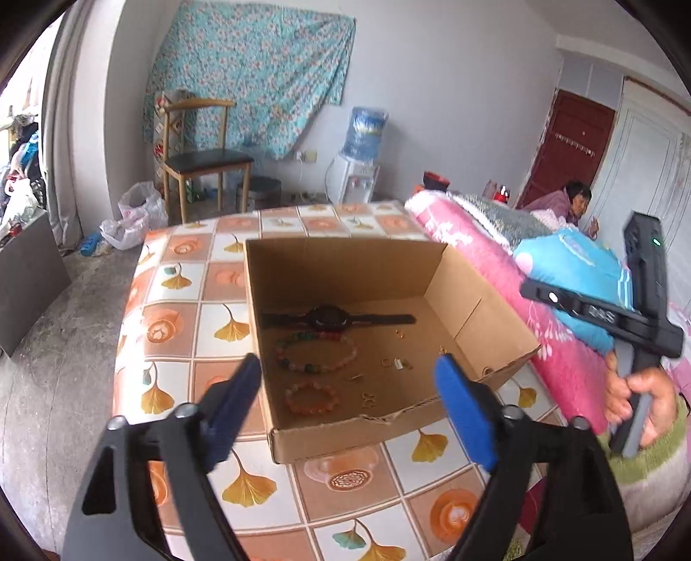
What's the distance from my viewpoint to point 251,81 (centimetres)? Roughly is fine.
135
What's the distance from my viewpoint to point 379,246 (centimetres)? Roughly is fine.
37
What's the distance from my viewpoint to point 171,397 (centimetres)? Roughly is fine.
23
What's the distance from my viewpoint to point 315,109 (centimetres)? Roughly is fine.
166
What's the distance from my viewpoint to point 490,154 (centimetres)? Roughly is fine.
238
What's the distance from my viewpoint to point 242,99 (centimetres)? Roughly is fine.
142
